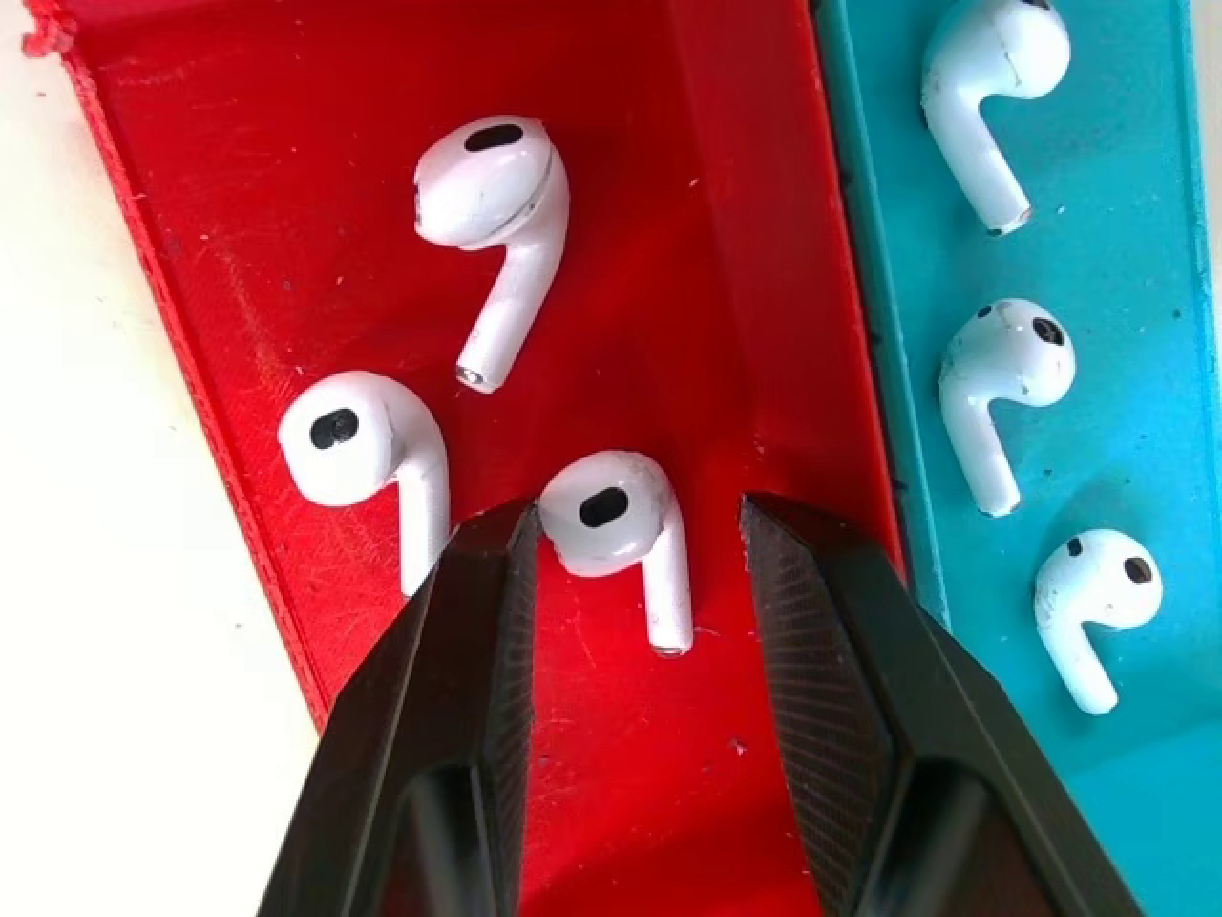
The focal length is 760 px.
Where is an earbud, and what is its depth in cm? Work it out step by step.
Position in the image: (489, 180)
Edges: (492, 117), (492, 390)
Apparent size = 390 - 117 = 273 px
Real size ~ 3.3 cm
Distance = focal length * real size / apparent size = 760 * 3.3 / 273 = 9.2 cm
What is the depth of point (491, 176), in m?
0.086
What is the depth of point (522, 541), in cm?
8.2
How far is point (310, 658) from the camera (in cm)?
11.1
